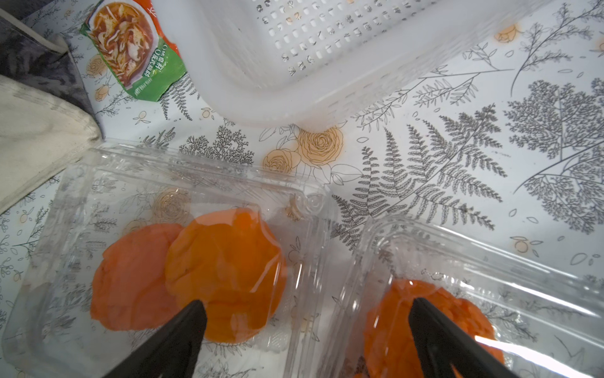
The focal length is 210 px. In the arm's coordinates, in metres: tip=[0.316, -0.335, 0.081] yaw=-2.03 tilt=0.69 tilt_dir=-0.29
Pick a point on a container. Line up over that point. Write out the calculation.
Container: pixel (129, 186)
Where the gripper would land: (317, 278)
Error right in the picture ~ -0.183 m
Error up in the picture ~ 0.074 m
Picture right, in the arm's axes = (cos(yaw), sin(yaw)) = (cos(-2.03), sin(-2.03)) = (-0.443, -0.896)
Picture up, in the arm's axes = (-sin(yaw), cos(yaw)) = (0.896, -0.443)
Move = error right * picture right + error up * picture up = -0.183 * (-0.443, -0.896) + 0.074 * (0.896, -0.443) = (0.147, 0.131) m
Target = tip + move = (0.316, -0.335) + (0.147, 0.131) = (0.463, -0.204) m
Distance to move = sqrt(0.147**2 + 0.131**2) = 0.197 m
Lined up already (within 0.02 m)? 0.197 >= 0.02, so no
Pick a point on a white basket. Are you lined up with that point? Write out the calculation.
White basket: pixel (284, 62)
Where the gripper would land: (317, 278)
Error right in the picture ~ -0.029 m
Error up in the picture ~ 0.178 m
Picture right, in the arm's axes = (cos(yaw), sin(yaw)) = (cos(-2.03), sin(-2.03)) = (-0.443, -0.896)
Picture up, in the arm's axes = (-sin(yaw), cos(yaw)) = (0.896, -0.443)
Move = error right * picture right + error up * picture up = -0.029 * (-0.443, -0.896) + 0.178 * (0.896, -0.443) = (0.172, -0.053) m
Target = tip + move = (0.316, -0.335) + (0.172, -0.053) = (0.488, -0.388) m
Distance to move = sqrt(0.172**2 + (-0.053)**2) = 0.180 m
Lined up (within 0.02 m)? 0.180 >= 0.02, so no
